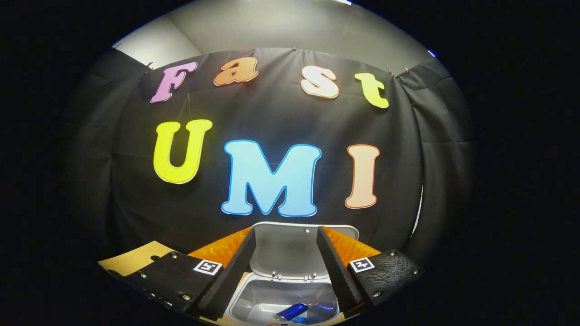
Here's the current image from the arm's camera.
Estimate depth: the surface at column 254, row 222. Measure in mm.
469 millimetres

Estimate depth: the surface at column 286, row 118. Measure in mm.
506 millimetres

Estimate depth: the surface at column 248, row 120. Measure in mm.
492 millimetres

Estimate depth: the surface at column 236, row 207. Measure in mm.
461 millimetres

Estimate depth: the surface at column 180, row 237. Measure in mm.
430 millimetres

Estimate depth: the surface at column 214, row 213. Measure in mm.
452 millimetres

